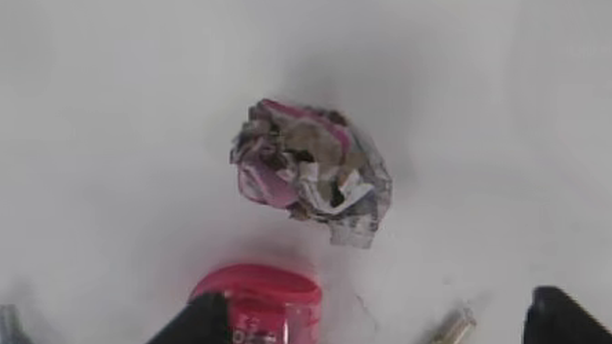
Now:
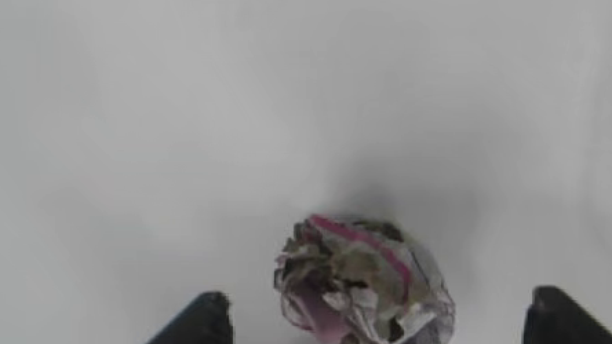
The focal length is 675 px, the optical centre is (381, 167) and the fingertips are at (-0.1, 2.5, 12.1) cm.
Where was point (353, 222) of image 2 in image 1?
[301, 107]
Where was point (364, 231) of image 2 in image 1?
[311, 114]
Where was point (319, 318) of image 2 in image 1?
[269, 184]
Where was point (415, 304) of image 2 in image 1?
[354, 172]
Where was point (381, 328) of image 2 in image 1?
[323, 190]
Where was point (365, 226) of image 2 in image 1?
[313, 111]
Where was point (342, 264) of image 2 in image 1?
[289, 136]
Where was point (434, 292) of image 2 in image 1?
[373, 169]
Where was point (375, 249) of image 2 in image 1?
[318, 123]
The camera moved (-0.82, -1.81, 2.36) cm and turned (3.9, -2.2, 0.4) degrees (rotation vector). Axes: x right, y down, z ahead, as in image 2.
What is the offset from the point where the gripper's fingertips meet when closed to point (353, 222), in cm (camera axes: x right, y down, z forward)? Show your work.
In image 1: (301, 107)
Lens distortion: small
With the camera's turn undone = (301, 107) rotated by (-3.9, 2.2, -0.4) degrees = (327, 154)
Parallax in y = 154 - 222 = -68 px
Pixels from centre = 154 - 167 = -13 px
Depth = (focal length * move down - pixels from centre * move ahead) / parallax = (675 * (-1.81) - (-13) * 2.36) / (-68) = (-1221.75 - (-30.68)) / (-68) = -1191.07 / (-68) = 17.5 cm
Right of the camera = (x - centre x) * depth / focal length = (353 - 381) * 17.5 / 675 = -0.7 cm
Down from the camera = (y - centre y) * depth / focal length = (222 - 167) * 17.5 / 675 = 1.4 cm
From the fingertips = (right, down, depth) - fingertips = (-0.7, 1.4, 17.5) - (-0.1, 2.5, 12.1) = (-0.6, -1.1, 5.4) cm
Between the fingers? no
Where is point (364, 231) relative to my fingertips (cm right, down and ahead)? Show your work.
In image 1: (311, 114)
Lens distortion: small
With the camera's turn undone = (311, 114) rotated by (-3.9, 2.2, -0.4) degrees = (337, 161)
Parallax in y = 161 - 231 = -70 px
Pixels from centre = 161 - 167 = -6 px
Depth = (focal length * move down - pixels from centre * move ahead) / parallax = (675 * (-1.81) - (-6) * 2.36) / (-70) = (-1221.75 - (-14.16)) / (-70) = -1207.59 / (-70) = 17.3 cm
Right of the camera = (x - centre x) * depth / focal length = (364 - 381) * 17.3 / 675 = -0.4 cm
Down from the camera = (y - centre y) * depth / focal length = (231 - 167) * 17.3 / 675 = 1.6 cm
From the fingertips = (right, down, depth) - fingertips = (-0.4, 1.6, 17.3) - (-0.1, 2.5, 12.1) = (-0.3, -0.9, 5.2) cm
Between the fingers? no
